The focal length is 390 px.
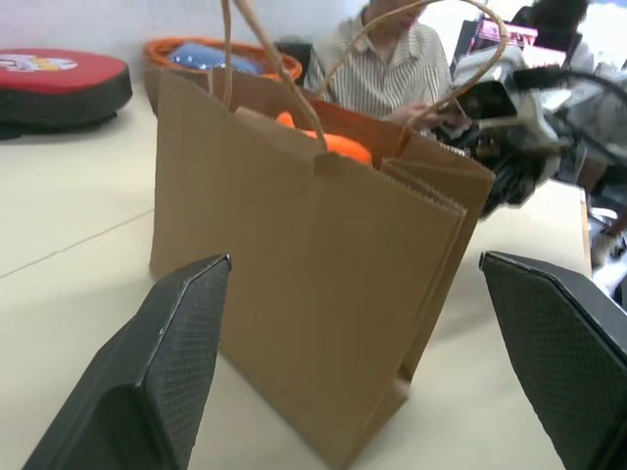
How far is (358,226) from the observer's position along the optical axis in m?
0.165

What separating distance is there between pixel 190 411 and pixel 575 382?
0.225 ft

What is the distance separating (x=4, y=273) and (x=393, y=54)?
93.6cm

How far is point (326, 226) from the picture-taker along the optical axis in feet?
0.573

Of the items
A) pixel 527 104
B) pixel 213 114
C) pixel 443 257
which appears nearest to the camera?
pixel 443 257

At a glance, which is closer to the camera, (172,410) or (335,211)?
(172,410)

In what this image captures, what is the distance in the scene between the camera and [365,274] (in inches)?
6.64

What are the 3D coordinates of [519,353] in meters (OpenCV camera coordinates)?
(0.046, 0.026, 0.085)

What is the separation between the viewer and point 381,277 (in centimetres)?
16.4

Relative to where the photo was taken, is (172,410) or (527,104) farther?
(527,104)

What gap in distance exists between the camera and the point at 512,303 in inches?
3.41

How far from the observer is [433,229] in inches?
5.76

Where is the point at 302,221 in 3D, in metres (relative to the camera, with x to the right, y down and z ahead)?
(-0.005, -0.007, 0.183)

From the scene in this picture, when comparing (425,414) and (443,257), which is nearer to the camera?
(443,257)

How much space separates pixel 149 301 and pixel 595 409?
0.079 metres

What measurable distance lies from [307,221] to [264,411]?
0.131 metres

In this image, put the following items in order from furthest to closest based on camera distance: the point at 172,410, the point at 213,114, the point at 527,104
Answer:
the point at 527,104 → the point at 213,114 → the point at 172,410

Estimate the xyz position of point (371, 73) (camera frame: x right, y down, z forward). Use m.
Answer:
(0.150, -0.415, 0.975)

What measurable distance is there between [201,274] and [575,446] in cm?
7.8

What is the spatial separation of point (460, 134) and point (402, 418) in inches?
8.57

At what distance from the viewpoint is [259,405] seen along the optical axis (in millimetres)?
238

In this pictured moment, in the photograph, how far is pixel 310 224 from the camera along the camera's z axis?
18.0 cm

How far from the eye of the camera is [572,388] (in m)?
0.067
